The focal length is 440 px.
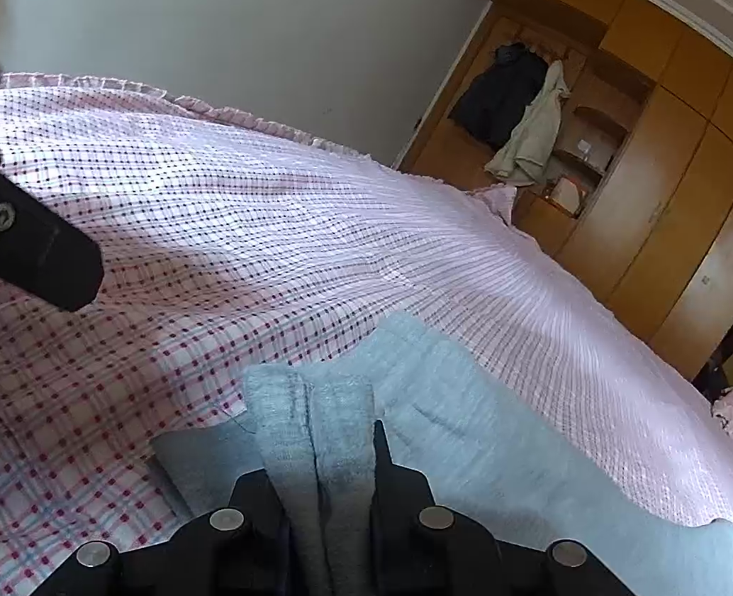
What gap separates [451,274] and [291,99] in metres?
1.983

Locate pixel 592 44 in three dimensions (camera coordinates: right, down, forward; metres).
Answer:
(1.757, -1.933, 2.547)

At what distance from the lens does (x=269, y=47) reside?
173.8 centimetres

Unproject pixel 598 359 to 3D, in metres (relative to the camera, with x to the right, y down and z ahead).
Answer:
(0.330, 0.082, 0.544)

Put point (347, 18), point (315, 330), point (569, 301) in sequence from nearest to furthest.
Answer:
point (315, 330) < point (569, 301) < point (347, 18)

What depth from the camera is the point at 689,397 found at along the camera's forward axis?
0.881m

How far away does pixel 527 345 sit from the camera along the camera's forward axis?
0.398m

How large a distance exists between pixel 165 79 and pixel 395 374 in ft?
5.711

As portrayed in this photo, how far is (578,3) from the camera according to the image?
2.235m

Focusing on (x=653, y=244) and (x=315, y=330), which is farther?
(x=653, y=244)

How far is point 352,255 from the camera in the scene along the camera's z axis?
1.152ft

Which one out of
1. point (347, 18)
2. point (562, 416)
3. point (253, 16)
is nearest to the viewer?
point (562, 416)

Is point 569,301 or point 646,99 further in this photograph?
point 646,99

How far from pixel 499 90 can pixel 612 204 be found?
1211 mm

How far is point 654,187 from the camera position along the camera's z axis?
2.276 metres

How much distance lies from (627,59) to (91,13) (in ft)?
9.740

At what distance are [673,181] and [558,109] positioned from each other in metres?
1.044

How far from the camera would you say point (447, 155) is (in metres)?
3.327

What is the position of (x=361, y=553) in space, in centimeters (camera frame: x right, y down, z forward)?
(0.0, 5.6, 8.3)

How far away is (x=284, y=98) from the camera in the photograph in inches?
80.86

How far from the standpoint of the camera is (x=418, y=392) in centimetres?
17.9

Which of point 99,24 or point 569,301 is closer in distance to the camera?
point 569,301

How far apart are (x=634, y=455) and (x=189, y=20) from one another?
1822 millimetres
